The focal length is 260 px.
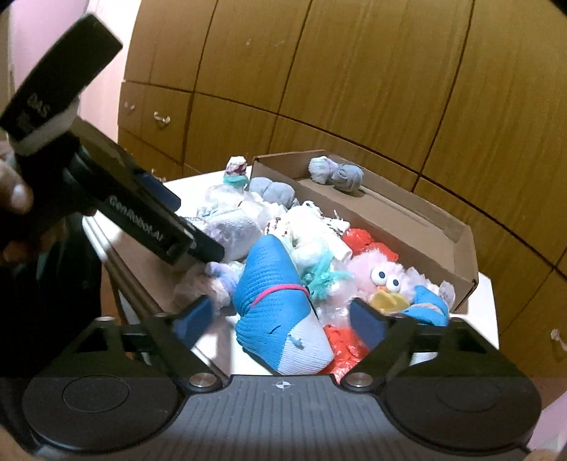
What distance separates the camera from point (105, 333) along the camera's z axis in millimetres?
70

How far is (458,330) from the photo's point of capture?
0.245 feet

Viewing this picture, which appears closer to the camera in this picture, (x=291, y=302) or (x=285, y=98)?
(x=291, y=302)

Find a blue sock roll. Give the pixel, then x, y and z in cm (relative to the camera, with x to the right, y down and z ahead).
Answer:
[280, 305], at (-0.4, 3.7, 16.3)

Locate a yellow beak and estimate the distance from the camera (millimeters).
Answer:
[389, 302], 196 millimeters

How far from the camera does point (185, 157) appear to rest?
2.866 feet

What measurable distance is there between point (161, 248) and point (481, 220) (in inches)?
20.50

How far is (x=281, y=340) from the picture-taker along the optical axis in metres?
0.153

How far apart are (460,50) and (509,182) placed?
261 millimetres

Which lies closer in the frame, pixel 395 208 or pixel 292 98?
pixel 395 208

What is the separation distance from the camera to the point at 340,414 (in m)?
0.046

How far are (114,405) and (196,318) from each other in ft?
0.216

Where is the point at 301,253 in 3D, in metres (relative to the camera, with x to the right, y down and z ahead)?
(0.012, 0.006, 0.210)

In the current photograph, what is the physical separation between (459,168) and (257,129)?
0.499m

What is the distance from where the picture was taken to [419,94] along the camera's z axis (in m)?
0.395

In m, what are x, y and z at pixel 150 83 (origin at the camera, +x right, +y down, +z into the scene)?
(-0.595, -0.708, 0.880)

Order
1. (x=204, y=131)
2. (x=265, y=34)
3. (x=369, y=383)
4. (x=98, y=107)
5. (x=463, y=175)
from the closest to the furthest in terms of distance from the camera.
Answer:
(x=369, y=383)
(x=463, y=175)
(x=265, y=34)
(x=204, y=131)
(x=98, y=107)

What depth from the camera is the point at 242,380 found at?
5.7 centimetres

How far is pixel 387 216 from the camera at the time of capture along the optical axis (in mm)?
437
